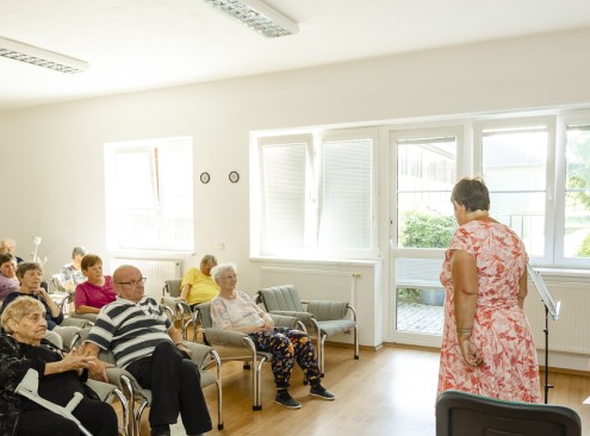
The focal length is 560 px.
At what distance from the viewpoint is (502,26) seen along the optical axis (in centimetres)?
474

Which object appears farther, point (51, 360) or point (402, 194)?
point (402, 194)

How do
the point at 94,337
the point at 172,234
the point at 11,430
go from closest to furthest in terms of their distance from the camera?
1. the point at 11,430
2. the point at 94,337
3. the point at 172,234

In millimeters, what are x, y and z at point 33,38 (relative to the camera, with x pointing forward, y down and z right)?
(5028, -1564, -2282)

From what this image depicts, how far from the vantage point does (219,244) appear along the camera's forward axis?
6705 mm

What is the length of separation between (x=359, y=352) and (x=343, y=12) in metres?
3.30

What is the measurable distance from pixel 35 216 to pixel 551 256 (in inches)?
271

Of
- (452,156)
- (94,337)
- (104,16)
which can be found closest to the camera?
(94,337)

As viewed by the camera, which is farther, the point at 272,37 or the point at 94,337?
the point at 272,37

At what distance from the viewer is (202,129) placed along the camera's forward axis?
6.78 meters

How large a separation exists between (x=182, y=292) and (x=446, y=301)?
362cm

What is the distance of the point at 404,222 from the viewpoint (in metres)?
5.94

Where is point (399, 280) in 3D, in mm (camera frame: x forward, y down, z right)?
(5965, 676, 1129)

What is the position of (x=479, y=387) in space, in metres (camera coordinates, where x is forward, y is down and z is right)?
(2.47, 0.77, 0.83)

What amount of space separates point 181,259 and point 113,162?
179 cm

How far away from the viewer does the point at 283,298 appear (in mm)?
5458

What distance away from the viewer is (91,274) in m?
4.83

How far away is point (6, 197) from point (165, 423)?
6622 mm

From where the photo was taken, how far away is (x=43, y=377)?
270 cm

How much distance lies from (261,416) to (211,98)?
399 cm

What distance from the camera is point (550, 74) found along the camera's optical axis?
489 cm

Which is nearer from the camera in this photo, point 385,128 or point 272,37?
point 272,37

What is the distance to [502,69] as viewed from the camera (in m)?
5.09
